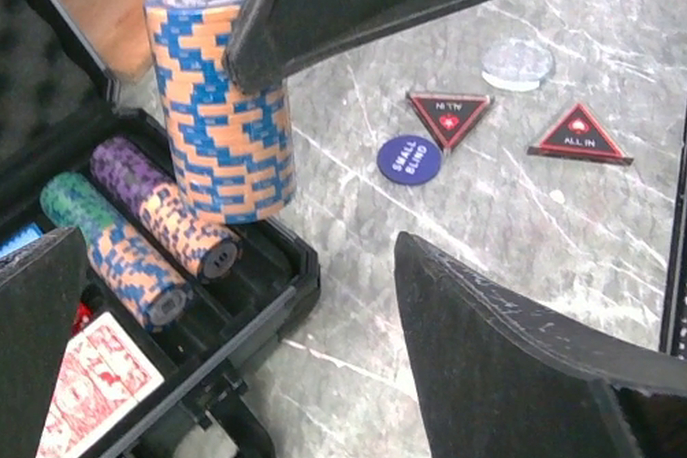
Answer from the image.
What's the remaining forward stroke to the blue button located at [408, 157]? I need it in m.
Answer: 0.218 meters
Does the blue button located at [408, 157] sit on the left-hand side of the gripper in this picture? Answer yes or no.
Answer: no
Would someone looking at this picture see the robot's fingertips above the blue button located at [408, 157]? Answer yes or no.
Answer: no
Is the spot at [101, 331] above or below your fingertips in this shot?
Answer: below
